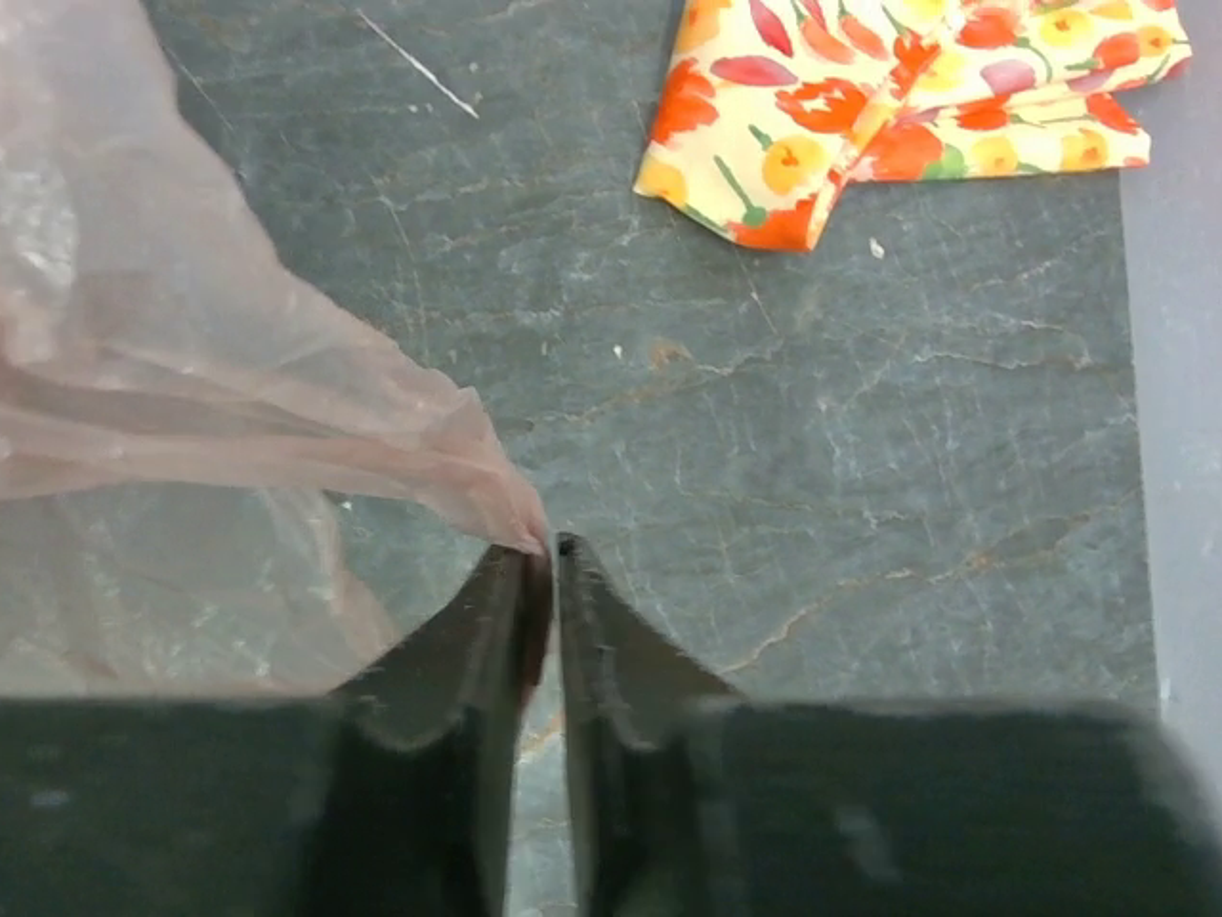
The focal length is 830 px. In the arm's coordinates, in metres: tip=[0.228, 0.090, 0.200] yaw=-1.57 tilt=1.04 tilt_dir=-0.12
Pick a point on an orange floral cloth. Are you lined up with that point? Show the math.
Orange floral cloth: pixel (829, 94)
Going straight down, the gripper lands at: (449, 569)
Error right in the image ~ 0.153 m
Error up in the image ~ 0.199 m
Image right, in the arm's axes = (cos(yaw), sin(yaw)) = (cos(-1.57), sin(-1.57)) = (0.001, -1.000)
Image up, in the arm's axes = (-sin(yaw), cos(yaw)) = (1.000, 0.001)
Move = error right * image right + error up * image up = 0.153 * (0.001, -1.000) + 0.199 * (1.000, 0.001) = (0.199, -0.153) m
Goal = tip + move = (0.228, 0.090) + (0.199, -0.153) = (0.427, -0.063) m
Length of the move = sqrt(0.199**2 + (-0.153)**2) = 0.251 m
Lined up (within 0.02 m)? 0.251 >= 0.02, so no
